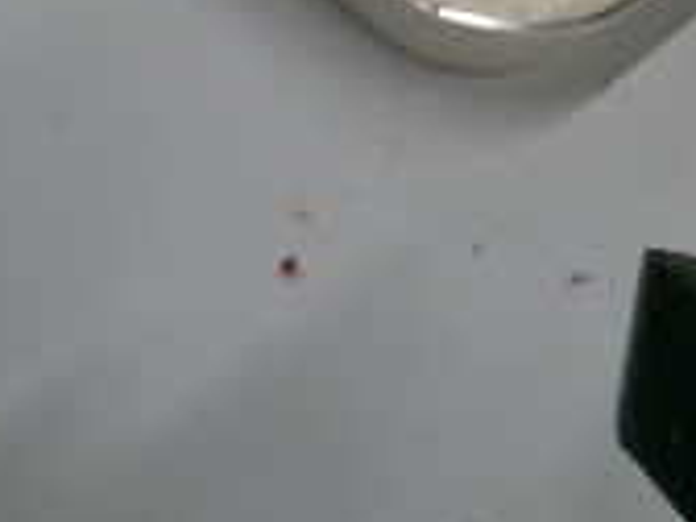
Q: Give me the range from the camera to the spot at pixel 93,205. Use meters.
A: It's 0.141m away.
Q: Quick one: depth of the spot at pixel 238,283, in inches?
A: Depth: 5.5in.
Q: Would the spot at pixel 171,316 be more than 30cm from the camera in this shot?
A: no
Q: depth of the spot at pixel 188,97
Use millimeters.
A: The camera is 157mm from the spot at pixel 188,97.
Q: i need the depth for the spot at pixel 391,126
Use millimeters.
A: Looks like 163mm.
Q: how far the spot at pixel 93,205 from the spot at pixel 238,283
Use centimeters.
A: About 2.7cm apart.
